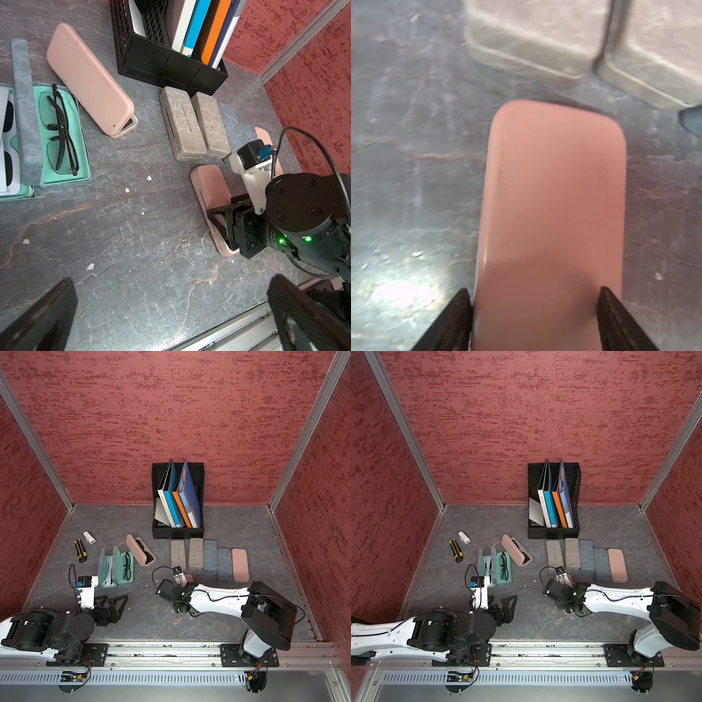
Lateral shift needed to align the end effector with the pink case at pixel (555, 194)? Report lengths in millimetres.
Right by 9 mm
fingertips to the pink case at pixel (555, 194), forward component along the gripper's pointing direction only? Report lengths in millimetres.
20 mm
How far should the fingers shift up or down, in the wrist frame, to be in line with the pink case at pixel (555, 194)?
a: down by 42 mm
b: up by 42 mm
b
